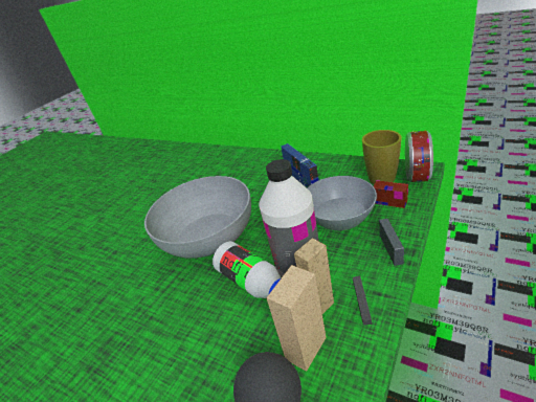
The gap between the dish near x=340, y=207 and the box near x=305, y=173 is 12 millimeters.
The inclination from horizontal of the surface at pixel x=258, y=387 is 24 degrees.
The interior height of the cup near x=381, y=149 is 79 millimeters.
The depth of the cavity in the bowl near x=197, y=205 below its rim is 61 millimeters.
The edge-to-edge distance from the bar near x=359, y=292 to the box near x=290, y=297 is 47 millimeters.
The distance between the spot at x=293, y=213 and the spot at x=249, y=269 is 102 millimeters.
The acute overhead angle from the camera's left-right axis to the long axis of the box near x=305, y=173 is 65 degrees.
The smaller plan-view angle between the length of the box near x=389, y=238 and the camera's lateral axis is 86 degrees.
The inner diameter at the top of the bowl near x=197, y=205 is 170 millimeters.
